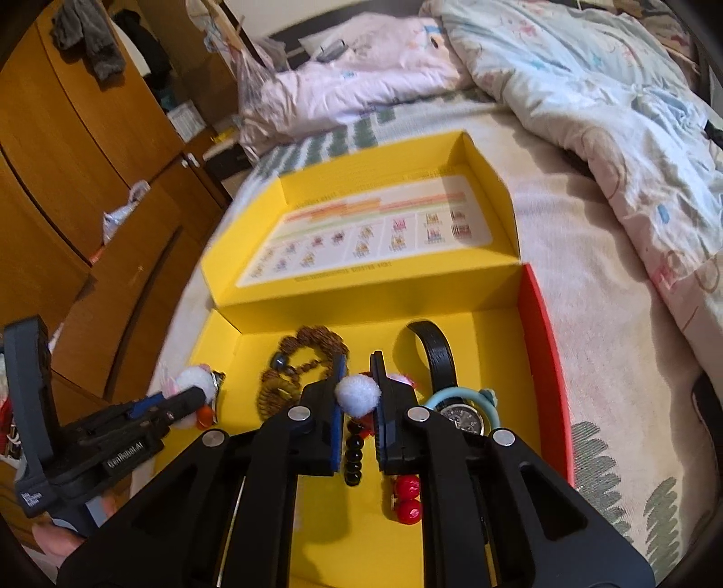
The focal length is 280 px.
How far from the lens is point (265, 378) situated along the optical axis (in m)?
0.25

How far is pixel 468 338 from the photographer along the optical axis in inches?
8.80

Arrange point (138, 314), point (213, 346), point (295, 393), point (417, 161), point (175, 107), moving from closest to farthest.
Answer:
point (295, 393) < point (213, 346) < point (417, 161) < point (138, 314) < point (175, 107)

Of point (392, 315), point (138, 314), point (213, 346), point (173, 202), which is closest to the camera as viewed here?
point (392, 315)

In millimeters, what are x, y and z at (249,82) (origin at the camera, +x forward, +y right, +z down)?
(875, -454, -877)

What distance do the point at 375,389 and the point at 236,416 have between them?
0.23 m

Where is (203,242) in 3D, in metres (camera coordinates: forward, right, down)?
(1.266, -0.783, -0.244)

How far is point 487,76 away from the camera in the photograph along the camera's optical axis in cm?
45.8

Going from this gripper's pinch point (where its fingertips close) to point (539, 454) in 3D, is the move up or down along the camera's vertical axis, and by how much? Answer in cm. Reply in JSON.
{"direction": "down", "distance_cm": 7.8}

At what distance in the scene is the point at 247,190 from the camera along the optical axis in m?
0.64

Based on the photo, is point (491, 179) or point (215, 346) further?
point (215, 346)

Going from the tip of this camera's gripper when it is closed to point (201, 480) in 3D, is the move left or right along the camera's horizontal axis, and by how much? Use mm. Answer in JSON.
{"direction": "left", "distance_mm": 38}

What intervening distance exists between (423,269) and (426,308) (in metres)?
0.04

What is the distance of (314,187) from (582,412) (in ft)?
1.55

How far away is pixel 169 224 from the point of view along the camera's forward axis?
3.060 ft

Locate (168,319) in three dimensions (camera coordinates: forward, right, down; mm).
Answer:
(933, -753, 115)

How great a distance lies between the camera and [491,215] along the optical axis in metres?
0.25

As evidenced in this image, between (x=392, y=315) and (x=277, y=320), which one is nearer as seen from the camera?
(x=392, y=315)

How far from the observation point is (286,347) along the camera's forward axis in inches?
10.66

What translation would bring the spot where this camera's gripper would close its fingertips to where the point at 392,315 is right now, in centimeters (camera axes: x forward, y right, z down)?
(13.1, 3.2, -1.3)

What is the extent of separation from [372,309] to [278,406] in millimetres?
123

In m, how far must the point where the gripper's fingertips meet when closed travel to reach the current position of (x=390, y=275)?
0.12

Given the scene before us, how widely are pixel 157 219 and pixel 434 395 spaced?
3.733 feet

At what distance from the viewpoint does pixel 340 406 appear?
0.277ft

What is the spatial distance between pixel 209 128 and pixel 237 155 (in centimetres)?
46.5

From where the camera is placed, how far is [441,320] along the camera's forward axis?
0.24 meters

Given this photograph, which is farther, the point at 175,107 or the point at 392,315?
the point at 175,107
